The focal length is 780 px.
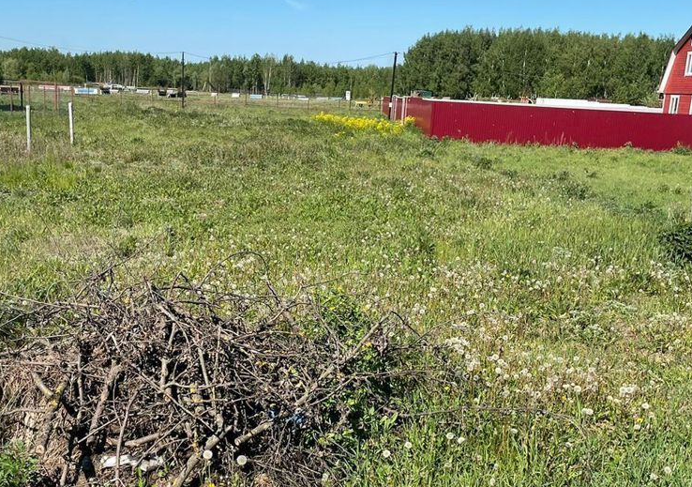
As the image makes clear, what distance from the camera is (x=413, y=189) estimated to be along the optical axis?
14008mm

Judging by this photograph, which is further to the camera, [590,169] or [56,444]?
[590,169]

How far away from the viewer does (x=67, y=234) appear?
9171 mm

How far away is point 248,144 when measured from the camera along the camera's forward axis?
20826 mm

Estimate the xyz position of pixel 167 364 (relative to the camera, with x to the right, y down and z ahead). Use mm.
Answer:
(-892, 604, 3831)

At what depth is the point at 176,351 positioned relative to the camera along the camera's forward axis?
398 centimetres

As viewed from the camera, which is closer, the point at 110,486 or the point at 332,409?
the point at 110,486

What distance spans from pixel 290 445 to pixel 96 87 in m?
79.3

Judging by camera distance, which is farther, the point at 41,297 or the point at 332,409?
the point at 41,297

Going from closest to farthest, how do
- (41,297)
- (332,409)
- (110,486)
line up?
(110,486) → (332,409) → (41,297)

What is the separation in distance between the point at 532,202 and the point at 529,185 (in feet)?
10.3

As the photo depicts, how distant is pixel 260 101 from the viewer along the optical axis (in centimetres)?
7232

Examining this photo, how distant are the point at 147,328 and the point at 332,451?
1.15 meters

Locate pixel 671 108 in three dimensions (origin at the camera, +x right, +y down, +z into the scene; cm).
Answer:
(1696, -701, 4186)

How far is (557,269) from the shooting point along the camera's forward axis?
8.28 metres

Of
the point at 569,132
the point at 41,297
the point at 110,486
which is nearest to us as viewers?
the point at 110,486

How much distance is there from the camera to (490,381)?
500cm

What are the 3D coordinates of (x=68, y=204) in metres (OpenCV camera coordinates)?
(-3.95, -0.56, 10.97)

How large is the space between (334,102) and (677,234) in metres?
70.8

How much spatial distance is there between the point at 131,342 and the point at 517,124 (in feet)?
87.0

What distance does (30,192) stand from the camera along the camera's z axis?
465 inches

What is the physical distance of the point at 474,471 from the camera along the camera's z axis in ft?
12.5

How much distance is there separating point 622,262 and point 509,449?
210 inches
